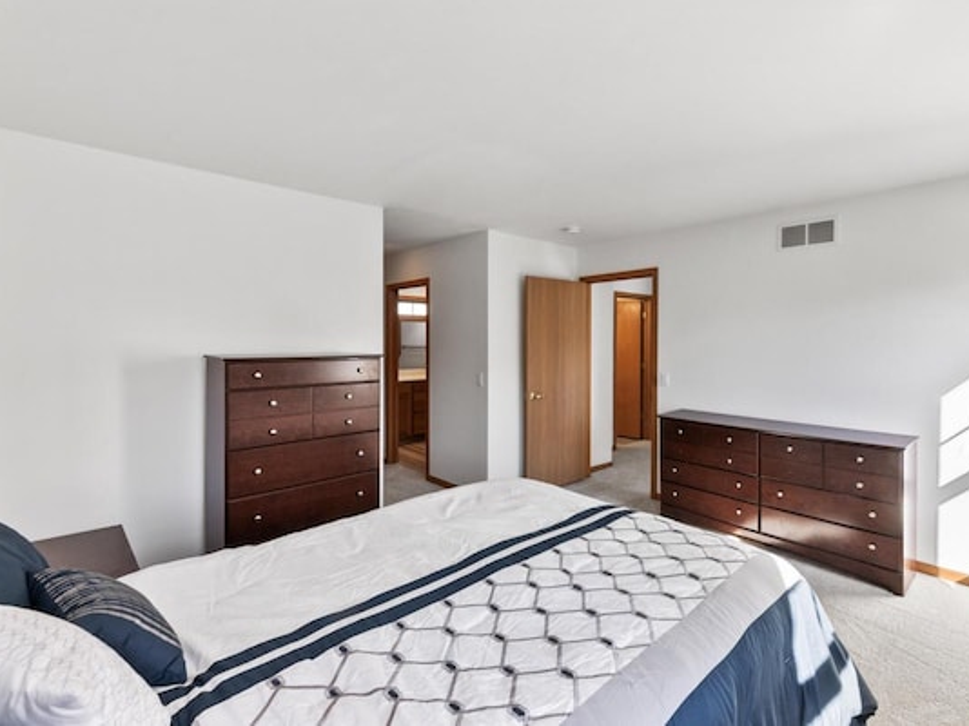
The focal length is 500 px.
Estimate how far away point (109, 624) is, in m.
1.14
